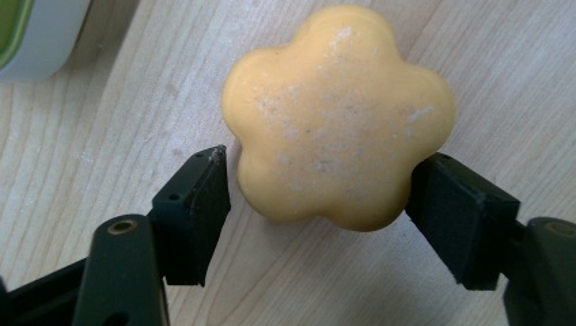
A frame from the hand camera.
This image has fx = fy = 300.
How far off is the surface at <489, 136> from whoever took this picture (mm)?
106 millimetres

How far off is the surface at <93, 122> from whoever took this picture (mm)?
112 millimetres

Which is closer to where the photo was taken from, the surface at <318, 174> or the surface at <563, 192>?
The surface at <318, 174>

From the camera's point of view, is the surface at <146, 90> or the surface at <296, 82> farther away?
The surface at <146, 90>

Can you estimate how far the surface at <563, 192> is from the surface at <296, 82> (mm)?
114 millimetres

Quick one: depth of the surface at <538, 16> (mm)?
96 millimetres

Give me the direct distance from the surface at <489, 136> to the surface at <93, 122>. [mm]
148 millimetres

